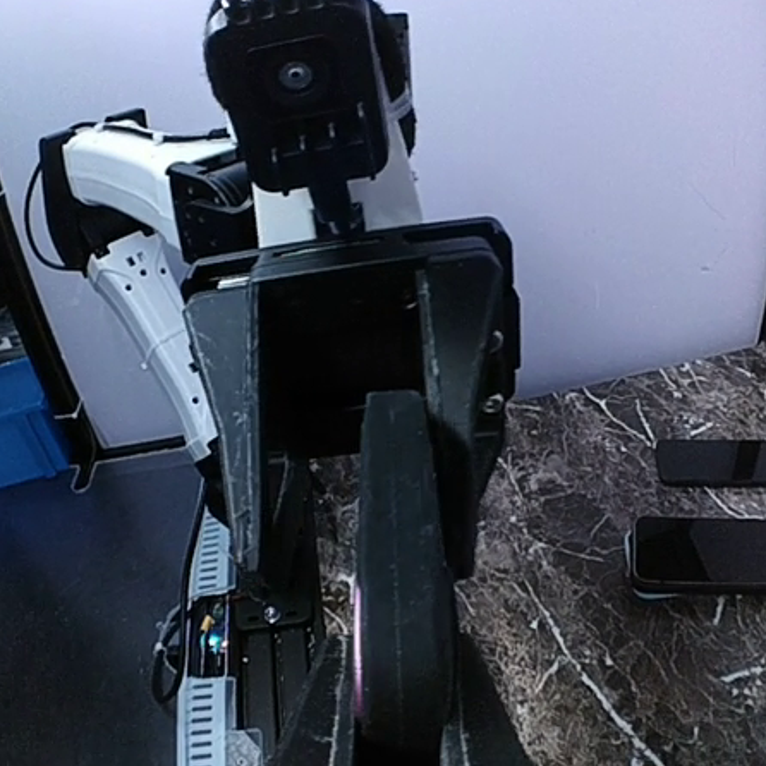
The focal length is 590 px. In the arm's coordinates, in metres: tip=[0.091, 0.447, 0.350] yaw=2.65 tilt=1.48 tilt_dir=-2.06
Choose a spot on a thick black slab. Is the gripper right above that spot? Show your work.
Thick black slab: at (407, 600)
Spot straight below the gripper: (398, 659)
Error right in the picture ≈ 0.004 m
Error up in the picture ≈ -0.010 m, after correcting for the viewing angle (in raw pixels, the point is above the landing spot)
Picture right, in the arm's axes = (cos(yaw), sin(yaw)) = (cos(2.65), sin(2.65)) = (-0.882, 0.472)
Picture up, in the arm's axes = (-sin(yaw), cos(yaw)) = (-0.472, -0.882)
Move = error right × picture right + error up × picture up = 0.004 × (-0.882, 0.472) + (-0.010) × (-0.472, -0.882) = (0.001, 0.011) m
New position = tip + move = (0.091, 0.447) + (0.001, 0.011) = (0.092, 0.458) m
Distance to move = √(0.001² + 0.011²) = 0.011 m
Lined up (within 0.02 m)? 0.011 < 0.02, so yes
